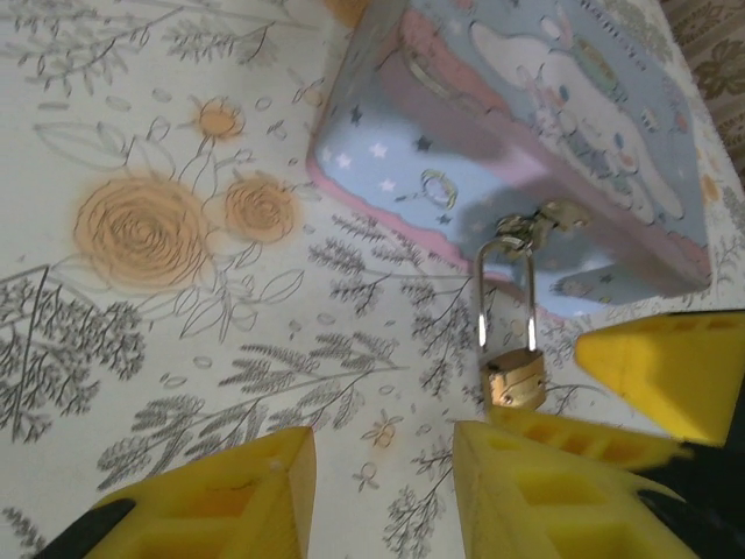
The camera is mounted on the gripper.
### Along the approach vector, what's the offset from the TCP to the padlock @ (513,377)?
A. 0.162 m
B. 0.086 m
B

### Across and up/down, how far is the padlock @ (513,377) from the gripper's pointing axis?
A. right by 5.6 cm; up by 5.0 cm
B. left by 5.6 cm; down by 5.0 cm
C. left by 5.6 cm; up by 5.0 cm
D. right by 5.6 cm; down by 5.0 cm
D

